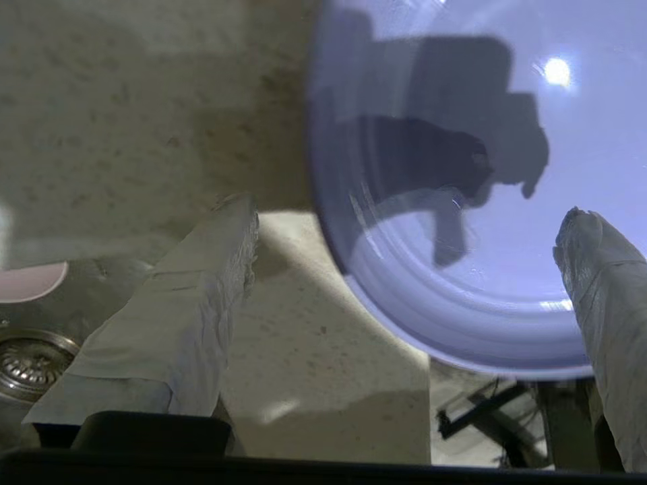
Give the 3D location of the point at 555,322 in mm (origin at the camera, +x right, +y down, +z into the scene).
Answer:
(99, 34, 176)

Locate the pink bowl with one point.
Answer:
[2,283]

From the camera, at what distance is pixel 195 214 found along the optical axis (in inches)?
6.21

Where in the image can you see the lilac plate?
(575,121)

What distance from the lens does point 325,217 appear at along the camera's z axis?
5.23 inches

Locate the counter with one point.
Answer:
[311,322]

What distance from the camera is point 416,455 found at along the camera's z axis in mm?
248

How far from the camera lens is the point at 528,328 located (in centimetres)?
17.5

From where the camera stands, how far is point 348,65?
121mm

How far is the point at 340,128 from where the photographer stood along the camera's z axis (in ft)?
0.423

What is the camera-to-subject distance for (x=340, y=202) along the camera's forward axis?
138 millimetres

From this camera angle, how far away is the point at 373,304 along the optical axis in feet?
0.488
